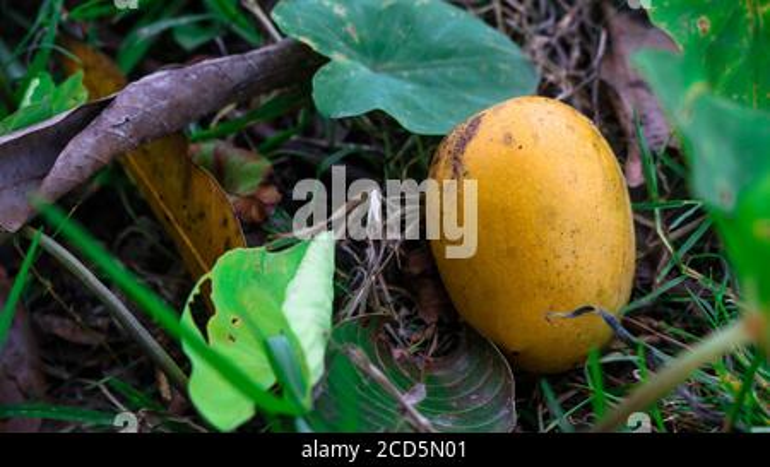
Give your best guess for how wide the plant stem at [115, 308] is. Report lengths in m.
I'd say 0.006 meters.
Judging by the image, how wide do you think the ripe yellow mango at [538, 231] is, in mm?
I'd put it at 72 millimeters.
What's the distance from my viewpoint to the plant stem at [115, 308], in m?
0.513 meters.
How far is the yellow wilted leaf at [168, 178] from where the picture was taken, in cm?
Its depth is about 57.9 centimeters.
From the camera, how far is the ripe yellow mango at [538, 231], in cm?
50.7 centimeters.
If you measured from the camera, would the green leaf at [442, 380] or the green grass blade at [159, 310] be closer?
The green grass blade is in front.
